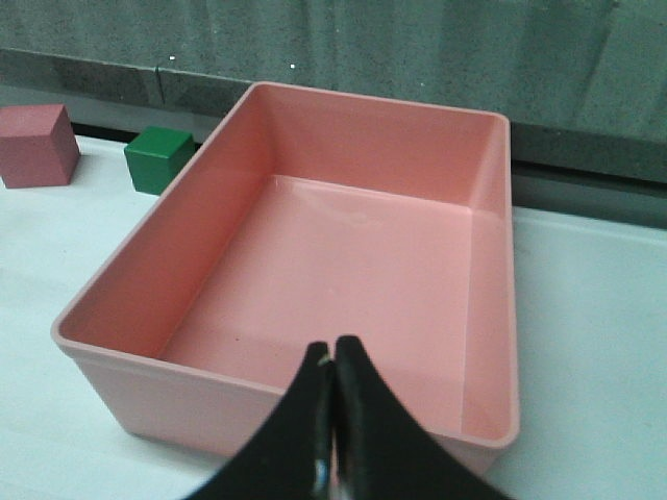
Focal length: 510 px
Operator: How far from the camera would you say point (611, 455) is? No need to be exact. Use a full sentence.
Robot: Point (611, 455) is at a depth of 33 centimeters.
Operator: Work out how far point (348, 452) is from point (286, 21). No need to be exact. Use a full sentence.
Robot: Measured in 3D, the distance from point (348, 452) to point (286, 21) is 64 centimeters.
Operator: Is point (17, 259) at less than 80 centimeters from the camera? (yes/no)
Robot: Yes.
